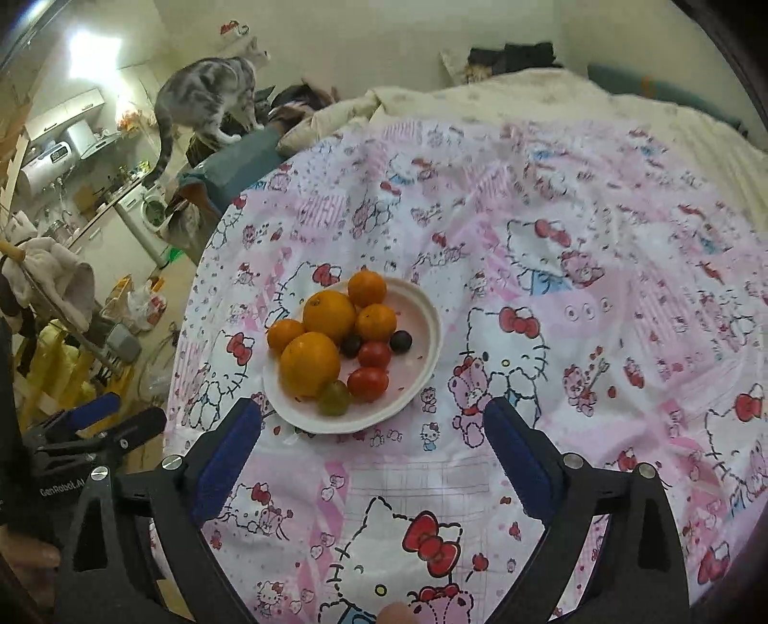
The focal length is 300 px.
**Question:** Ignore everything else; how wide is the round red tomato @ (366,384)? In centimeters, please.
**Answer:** The round red tomato @ (366,384): about 3.8 centimeters.

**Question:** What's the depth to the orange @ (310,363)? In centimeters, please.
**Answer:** Estimated at 27.4 centimeters.

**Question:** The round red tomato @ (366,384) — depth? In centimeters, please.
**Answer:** About 26.5 centimeters from the camera.

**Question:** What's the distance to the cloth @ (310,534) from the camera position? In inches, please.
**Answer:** The depth is 7.9 inches.

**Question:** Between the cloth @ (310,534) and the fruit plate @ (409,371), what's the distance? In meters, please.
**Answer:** Close to 0.178 meters.

